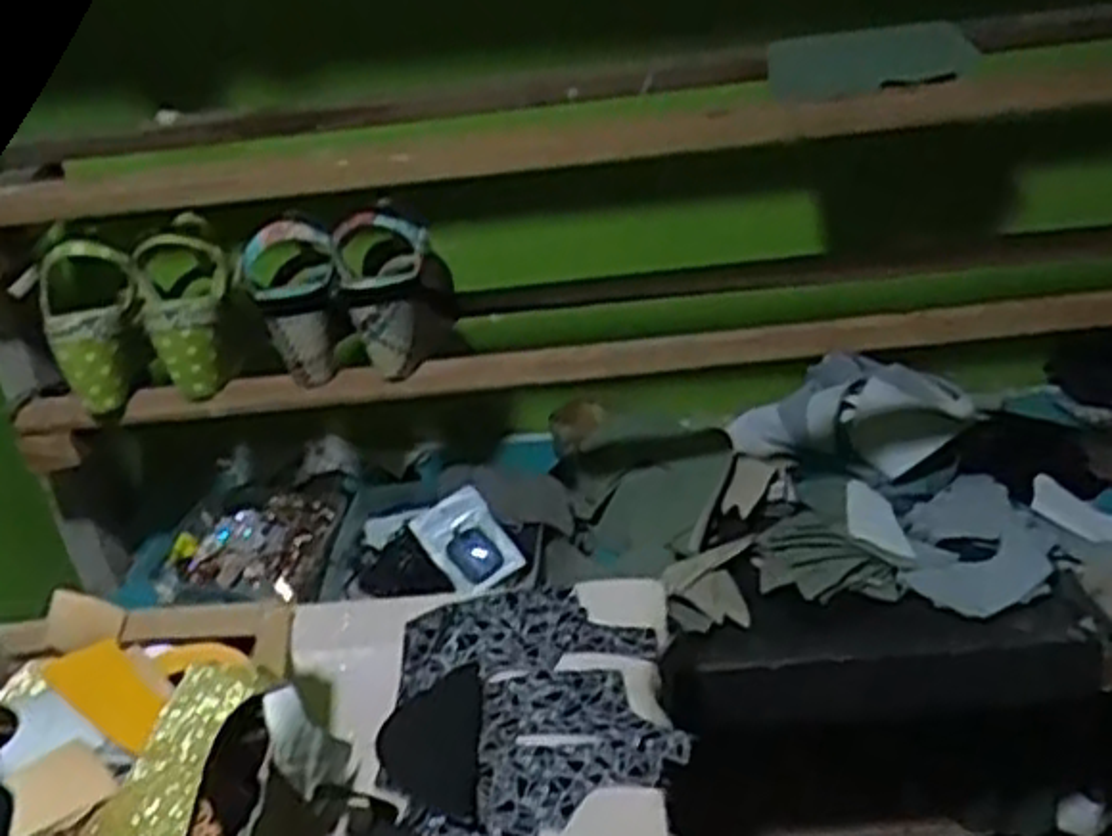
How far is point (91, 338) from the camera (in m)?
0.930
